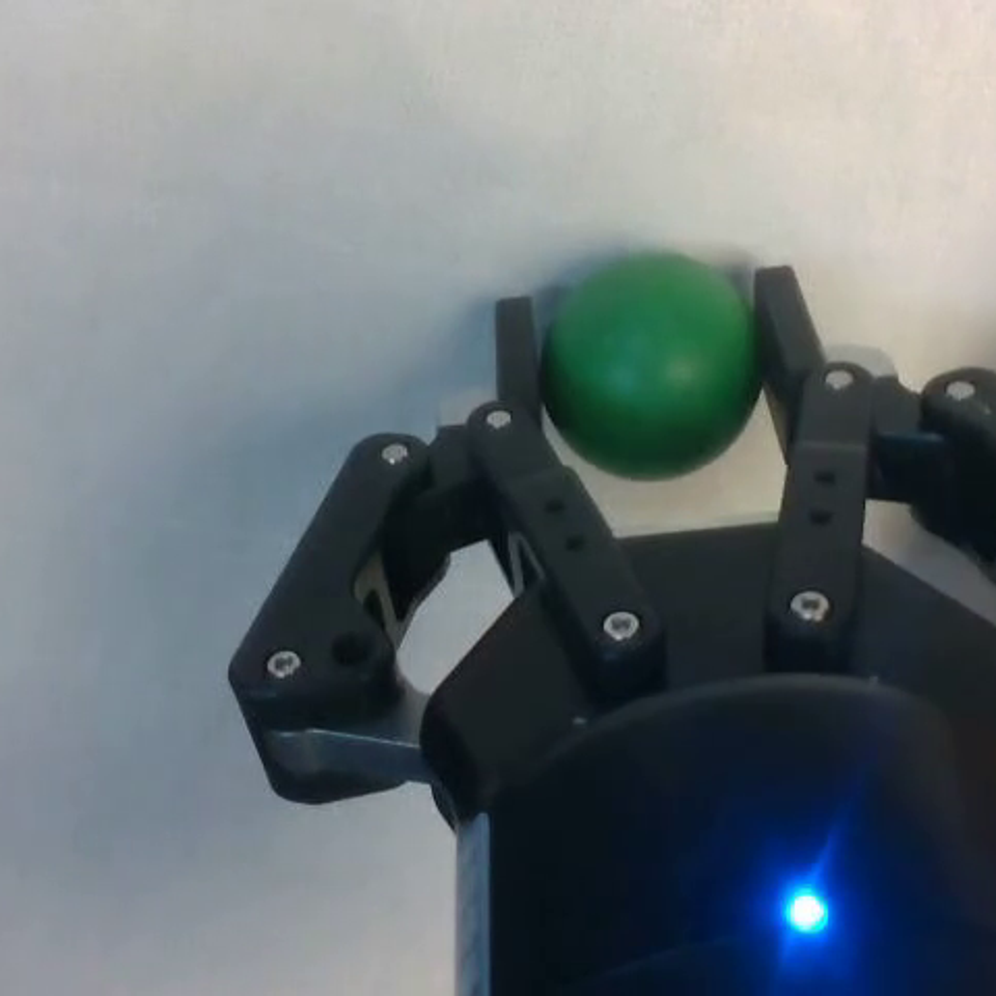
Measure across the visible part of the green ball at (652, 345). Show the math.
True size ≈ 4.4 cm
Opposite edges: (652, 252), (652, 478)
Size in the image = 478 - 252 = 226 px
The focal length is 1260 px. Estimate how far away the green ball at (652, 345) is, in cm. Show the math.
Distance from the camera = focal length * true size / size in the image = 1260 * 4.4 / 226 = 24.5 cm
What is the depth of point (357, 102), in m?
0.24
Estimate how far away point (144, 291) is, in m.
0.26
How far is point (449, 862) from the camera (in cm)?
35.7
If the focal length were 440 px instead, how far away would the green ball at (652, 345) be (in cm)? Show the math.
Distance from the camera = focal length * true size / size in the image = 440 * 4.4 / 226 = 8.6 cm
